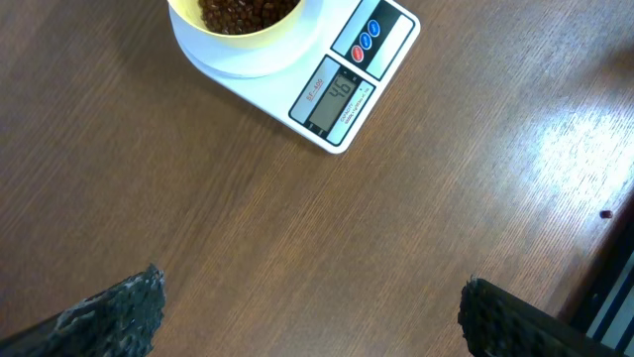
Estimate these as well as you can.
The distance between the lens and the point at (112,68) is 32 centimeters.
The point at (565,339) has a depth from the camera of 6 centimeters.
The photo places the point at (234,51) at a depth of 28 centimeters.
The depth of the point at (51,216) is 31 centimeters.
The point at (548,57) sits 31 centimeters from the camera.
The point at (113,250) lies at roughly 31 centimeters from the camera.
